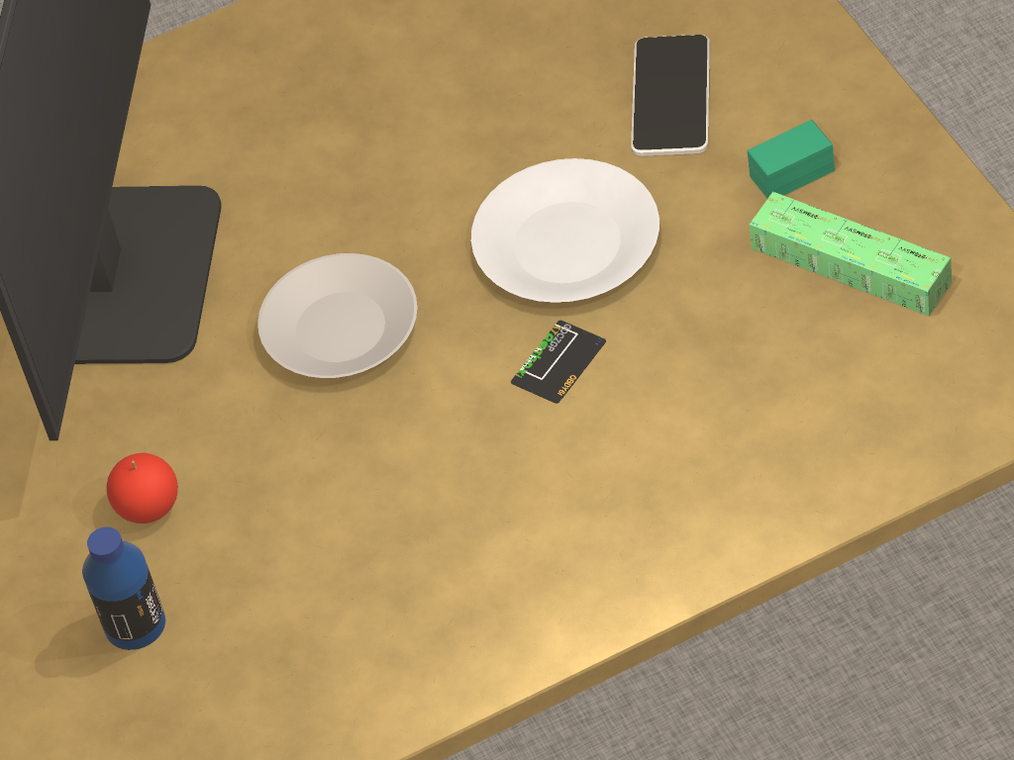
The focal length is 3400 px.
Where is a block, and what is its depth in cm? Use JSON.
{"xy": [791, 159], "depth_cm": 324.1}
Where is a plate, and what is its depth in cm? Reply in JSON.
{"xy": [564, 230], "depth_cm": 327.2}
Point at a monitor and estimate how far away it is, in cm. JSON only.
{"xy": [68, 215], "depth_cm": 310.6}
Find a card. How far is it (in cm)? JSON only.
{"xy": [558, 361], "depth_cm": 317.5}
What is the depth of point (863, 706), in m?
3.754
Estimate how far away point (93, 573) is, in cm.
296.3
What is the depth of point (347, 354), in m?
3.209
